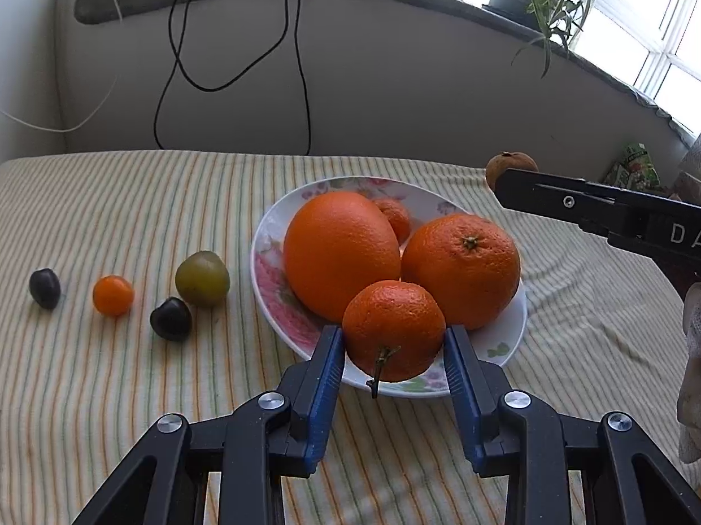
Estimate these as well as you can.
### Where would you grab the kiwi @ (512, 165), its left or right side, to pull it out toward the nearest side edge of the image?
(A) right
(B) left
(A) right

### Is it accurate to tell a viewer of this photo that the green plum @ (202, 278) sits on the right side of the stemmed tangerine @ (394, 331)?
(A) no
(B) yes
(A) no

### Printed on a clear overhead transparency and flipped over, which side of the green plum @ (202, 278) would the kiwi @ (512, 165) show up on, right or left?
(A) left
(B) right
(A) left

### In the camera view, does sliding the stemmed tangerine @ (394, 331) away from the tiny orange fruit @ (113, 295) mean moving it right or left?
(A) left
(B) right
(B) right

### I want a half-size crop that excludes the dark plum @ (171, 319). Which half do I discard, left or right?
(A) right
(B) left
(B) left

